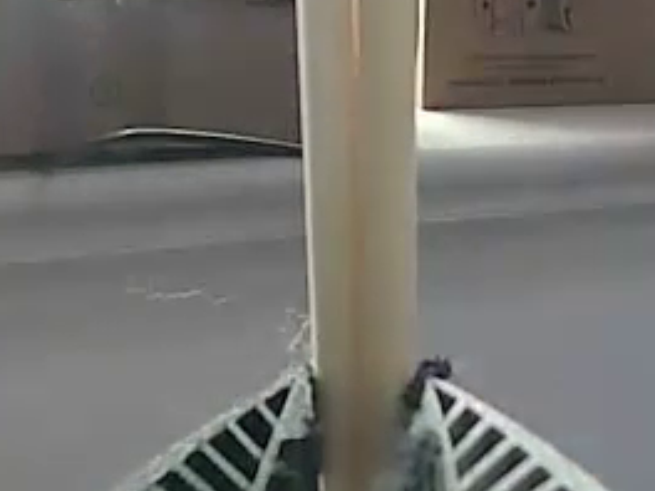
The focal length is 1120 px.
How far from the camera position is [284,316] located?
1.368 feet

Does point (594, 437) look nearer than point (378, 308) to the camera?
No

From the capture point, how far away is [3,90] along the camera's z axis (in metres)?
0.34

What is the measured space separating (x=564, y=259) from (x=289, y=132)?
0.14m

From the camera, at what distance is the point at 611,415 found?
48.1cm

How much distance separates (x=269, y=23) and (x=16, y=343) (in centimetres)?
13.9

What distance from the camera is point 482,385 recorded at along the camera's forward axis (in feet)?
1.49

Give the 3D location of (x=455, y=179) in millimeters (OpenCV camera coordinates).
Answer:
(46, -24, 398)

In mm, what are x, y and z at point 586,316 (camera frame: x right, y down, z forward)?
(108, 29, 462)

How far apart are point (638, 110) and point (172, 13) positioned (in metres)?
0.22

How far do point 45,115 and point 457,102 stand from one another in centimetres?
19.0

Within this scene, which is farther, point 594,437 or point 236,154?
point 594,437

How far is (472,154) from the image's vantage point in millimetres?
399

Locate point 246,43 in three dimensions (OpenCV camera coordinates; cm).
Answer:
(-2.6, -6.4, 35.6)

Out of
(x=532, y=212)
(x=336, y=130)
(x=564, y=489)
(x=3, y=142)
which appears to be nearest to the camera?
(x=564, y=489)

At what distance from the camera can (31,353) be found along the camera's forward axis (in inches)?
15.31

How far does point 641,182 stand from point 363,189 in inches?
12.48

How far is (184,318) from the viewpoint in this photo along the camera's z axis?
0.40 m

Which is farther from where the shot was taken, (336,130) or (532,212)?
(532,212)

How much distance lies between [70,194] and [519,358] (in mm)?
200

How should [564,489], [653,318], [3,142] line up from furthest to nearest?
1. [653,318]
2. [3,142]
3. [564,489]

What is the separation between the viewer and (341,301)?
0.13 m

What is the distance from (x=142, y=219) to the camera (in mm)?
366
